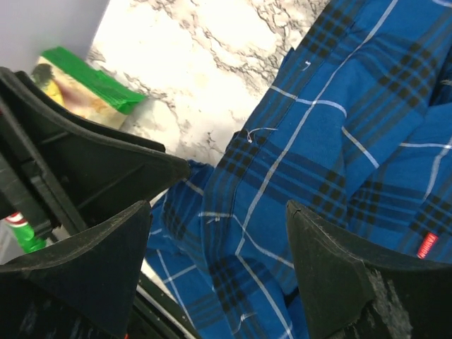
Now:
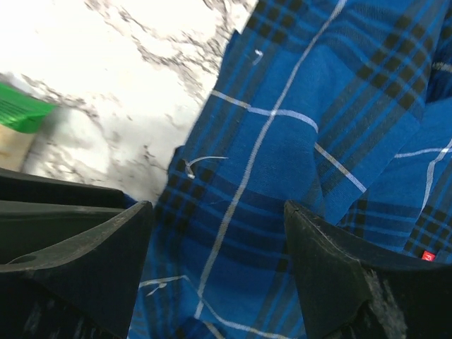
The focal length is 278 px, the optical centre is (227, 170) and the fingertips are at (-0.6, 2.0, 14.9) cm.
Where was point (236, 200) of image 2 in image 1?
[280, 158]
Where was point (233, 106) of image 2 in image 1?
[285, 97]
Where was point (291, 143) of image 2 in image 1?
[325, 122]
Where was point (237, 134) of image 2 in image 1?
[286, 115]
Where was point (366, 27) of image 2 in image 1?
[388, 50]
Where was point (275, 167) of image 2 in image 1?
[312, 138]
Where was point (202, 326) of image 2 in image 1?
[240, 264]
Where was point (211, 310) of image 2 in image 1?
[251, 239]
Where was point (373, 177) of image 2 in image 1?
[385, 156]
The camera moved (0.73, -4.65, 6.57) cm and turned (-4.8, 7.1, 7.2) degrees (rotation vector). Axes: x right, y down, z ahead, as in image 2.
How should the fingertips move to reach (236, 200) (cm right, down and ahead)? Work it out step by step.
Same point in image 1: (280, 158)
Lens distortion: small
With the camera's turn undone = (280, 158) rotated by (4.8, -7.1, -7.2) degrees = (242, 131)
Disparity in y = 131 − 200 = -69 px
Pixels from centre = 131 − 170 = -39 px
Depth = (focal length × move down − pixels from centre × move ahead) ÷ disparity = (278 × (-4.65) − (-39) × 6.57) ÷ (-69) = (-1292.7 − (-256.23)) ÷ (-69) = -1036.47 ÷ (-69) = 15.0 cm
Right of the camera = (x − centre x) × depth ÷ focal length = (236 − 227) × 15.0 ÷ 278 = 0.5 cm
Down from the camera = (y − centre y) × depth ÷ focal length = (200 − 170) × 15.0 ÷ 278 = 1.6 cm
From the fingertips = (right, down, depth) − fingertips = (0.5, 1.6, 15.0) − (-0.6, 2.0, 14.9) = (1.1, -0.4, 0.1) cm
If I closed now, would that point be between the fingertips? yes
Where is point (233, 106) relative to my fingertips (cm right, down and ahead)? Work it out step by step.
Same point in image 1: (285, 97)
Lens distortion: small
With the camera's turn undone = (285, 97) rotated by (4.8, -7.1, -7.2) degrees = (240, 68)
Disparity in y = 68 − 106 = -38 px
Pixels from centre = 68 − 170 = -102 px
Depth = (focal length × move down − pixels from centre × move ahead) ÷ disparity = (278 × (-4.65) − (-102) × 6.57) ÷ (-38) = (-1292.7 − (-670.14)) ÷ (-38) = -622.56 ÷ (-38) = 16.4 cm
Right of the camera = (x − centre x) × depth ÷ focal length = (233 − 227) × 16.4 ÷ 278 = 0.4 cm
Down from the camera = (y − centre y) × depth ÷ focal length = (106 − 170) × 16.4 ÷ 278 = -3.8 cm
From the fingertips = (right, down, depth) − fingertips = (0.4, -3.8, 16.4) − (-0.6, 2.0, 14.9) = (1.0, -5.8, 1.5) cm
If I closed now, would that point be between the fingertips? no
